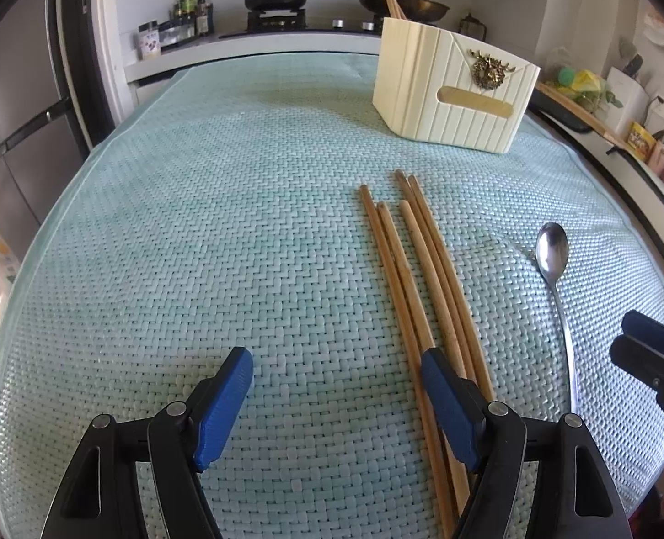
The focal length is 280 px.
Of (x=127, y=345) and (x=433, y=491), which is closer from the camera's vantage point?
(x=433, y=491)

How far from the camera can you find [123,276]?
0.471ft

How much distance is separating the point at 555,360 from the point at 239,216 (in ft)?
0.724

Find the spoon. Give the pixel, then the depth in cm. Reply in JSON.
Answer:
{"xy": [551, 250], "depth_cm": 15.6}

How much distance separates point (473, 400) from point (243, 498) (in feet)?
0.313

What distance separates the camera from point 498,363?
4.85 inches

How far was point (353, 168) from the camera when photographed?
21.9 centimetres

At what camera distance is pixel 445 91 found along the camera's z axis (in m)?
0.216

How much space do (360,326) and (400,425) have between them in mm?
52

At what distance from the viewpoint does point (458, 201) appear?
0.202 metres

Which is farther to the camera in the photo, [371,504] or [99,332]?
[99,332]

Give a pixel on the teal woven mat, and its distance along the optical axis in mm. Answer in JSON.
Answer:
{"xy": [200, 250], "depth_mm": 160}

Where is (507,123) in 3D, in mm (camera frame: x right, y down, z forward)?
(193, -164, 237)

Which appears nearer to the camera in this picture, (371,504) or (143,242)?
(371,504)

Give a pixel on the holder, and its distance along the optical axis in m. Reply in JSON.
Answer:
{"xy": [457, 95], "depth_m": 0.217}

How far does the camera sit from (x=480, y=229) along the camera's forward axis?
0.603ft

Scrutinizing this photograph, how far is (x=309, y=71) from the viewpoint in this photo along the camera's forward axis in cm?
42.6

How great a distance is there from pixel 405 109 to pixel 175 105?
330mm

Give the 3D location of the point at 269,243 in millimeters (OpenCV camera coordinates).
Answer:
(-37, -15, 165)

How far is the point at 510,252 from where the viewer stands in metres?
0.170
